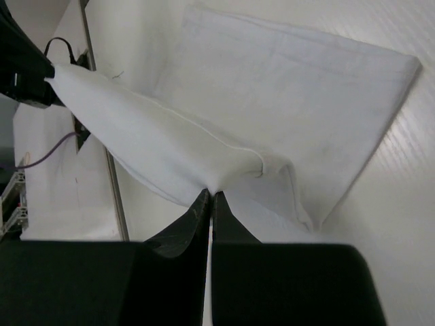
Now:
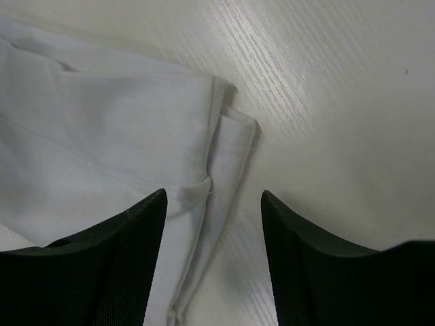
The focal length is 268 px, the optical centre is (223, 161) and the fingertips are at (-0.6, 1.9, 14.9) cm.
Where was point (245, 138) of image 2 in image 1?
[411, 68]
